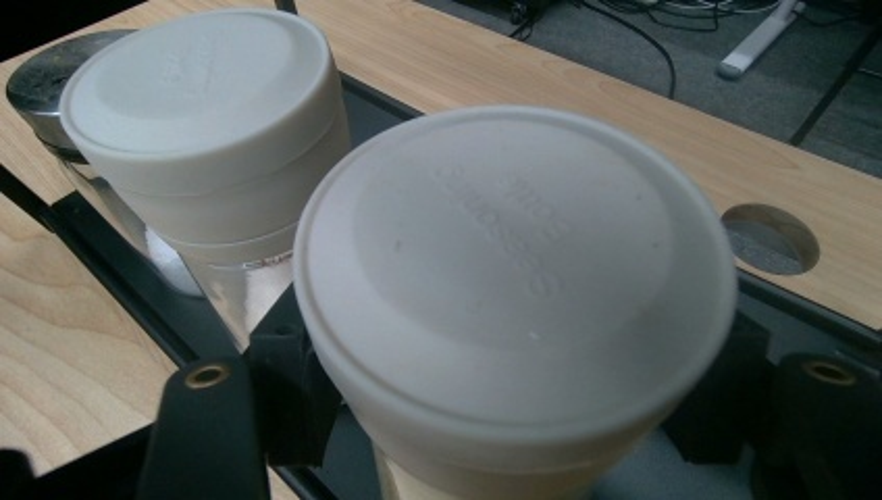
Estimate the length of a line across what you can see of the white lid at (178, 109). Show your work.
Real size ≈ 5.2 cm
Edges: (75, 141), (334, 63)
Apparent size = sqrt((334 - 75)^2 + (141 - 63)^2) = 270 px
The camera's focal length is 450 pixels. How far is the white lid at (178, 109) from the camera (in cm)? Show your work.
Distance from the camera = focal length * real size / apparent size = 450 * 5.2 / 270 = 8.7 cm
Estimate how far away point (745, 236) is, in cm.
24.2
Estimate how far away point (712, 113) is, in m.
1.380
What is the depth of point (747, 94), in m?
1.423
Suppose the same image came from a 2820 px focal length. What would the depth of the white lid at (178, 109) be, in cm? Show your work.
Distance from the camera = focal length * real size / apparent size = 2820 * 5.2 / 270 = 54.3 cm
